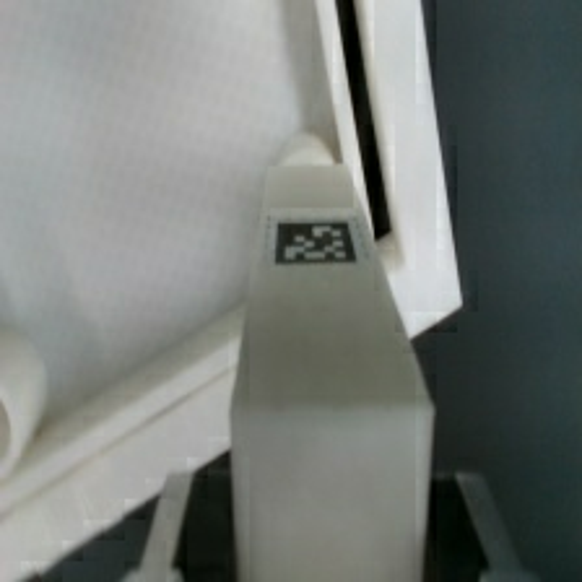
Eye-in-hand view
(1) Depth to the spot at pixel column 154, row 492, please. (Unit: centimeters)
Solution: 19.9
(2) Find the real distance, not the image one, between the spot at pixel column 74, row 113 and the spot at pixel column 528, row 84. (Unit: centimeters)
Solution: 21.0
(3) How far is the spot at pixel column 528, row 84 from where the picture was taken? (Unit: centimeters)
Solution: 19.1
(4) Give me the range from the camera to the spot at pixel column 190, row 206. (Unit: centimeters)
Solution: 19.9
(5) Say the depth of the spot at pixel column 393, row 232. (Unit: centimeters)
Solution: 18.2
